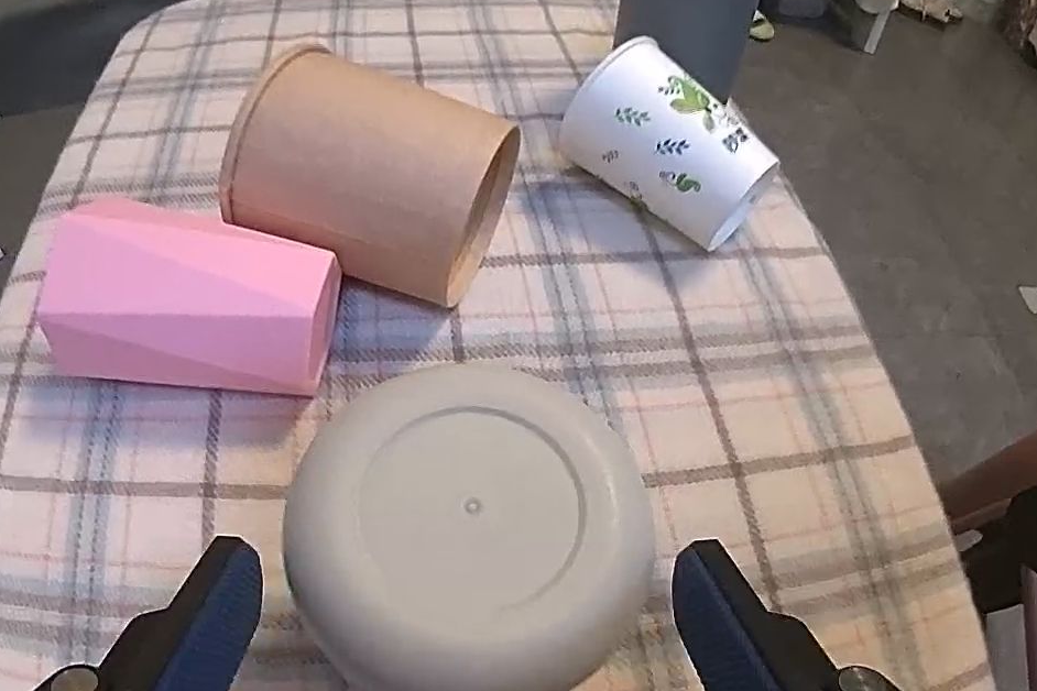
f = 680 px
If the pink faceted cup @ [188, 310] were pulled directly toward the beige cup @ [469, 552], would it move to the right or left in the image? -> right
If motion from the beige cup @ [469, 552]'s position to the pink faceted cup @ [188, 310]'s position continued one more equal step, would it end up to the left or right of the pink faceted cup @ [188, 310]? -> left
In image terms, which way, left or right, should the gripper shift to go from the white leaf-print cup @ [666, 141] over to the tan cup @ [370, 173]? -> left
Suppose the grey cup @ [689, 4] and a cup placed at the exact middle of the image trade positions. Which way does the cup travel, left or right? -> right
Suppose the pink faceted cup @ [188, 310] and the beige cup @ [469, 552] were aligned directly in front of the lens, one behind the other. Which would be hidden, the beige cup @ [469, 552] or the pink faceted cup @ [188, 310]? -> the pink faceted cup
Suppose the white leaf-print cup @ [666, 141] and the beige cup @ [469, 552] were shifted, keeping their distances from the camera, so it looked straight through both. Which would be in front, the beige cup @ [469, 552] or the white leaf-print cup @ [666, 141]? -> the beige cup
